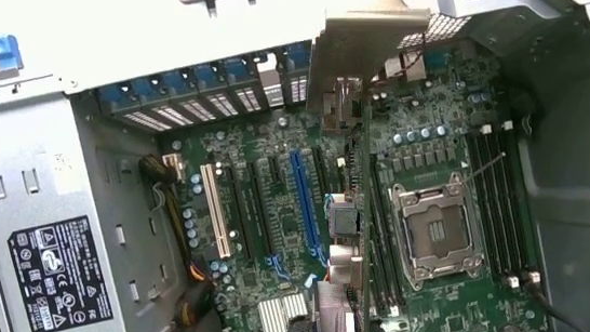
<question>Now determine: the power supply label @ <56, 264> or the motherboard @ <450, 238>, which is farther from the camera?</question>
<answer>The motherboard is deeper.</answer>
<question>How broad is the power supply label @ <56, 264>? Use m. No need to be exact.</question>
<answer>About 0.05 m across.</answer>
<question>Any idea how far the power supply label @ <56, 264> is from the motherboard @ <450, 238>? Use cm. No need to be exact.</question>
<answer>That's roughly 32 cm.</answer>
